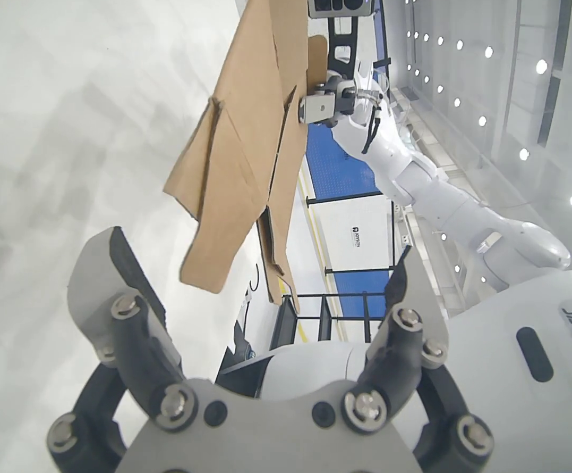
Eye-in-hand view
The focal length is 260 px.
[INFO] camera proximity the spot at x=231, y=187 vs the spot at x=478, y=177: the spot at x=231, y=187
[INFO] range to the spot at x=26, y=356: 0.14 m
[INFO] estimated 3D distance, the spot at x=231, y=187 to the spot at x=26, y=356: 0.17 m
